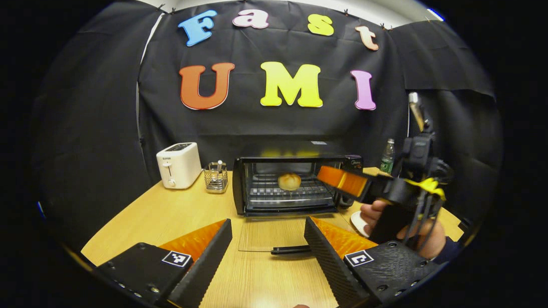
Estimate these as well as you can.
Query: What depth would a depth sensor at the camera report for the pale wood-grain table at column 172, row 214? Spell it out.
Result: thirty-five centimetres
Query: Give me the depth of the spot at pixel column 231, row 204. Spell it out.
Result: forty-four centimetres
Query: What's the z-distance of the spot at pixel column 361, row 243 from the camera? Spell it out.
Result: eight centimetres
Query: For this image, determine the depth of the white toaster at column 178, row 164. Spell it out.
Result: forty-seven centimetres
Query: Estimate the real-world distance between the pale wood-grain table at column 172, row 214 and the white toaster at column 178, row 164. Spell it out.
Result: nineteen centimetres
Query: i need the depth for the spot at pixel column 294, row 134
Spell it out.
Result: seventy-seven centimetres
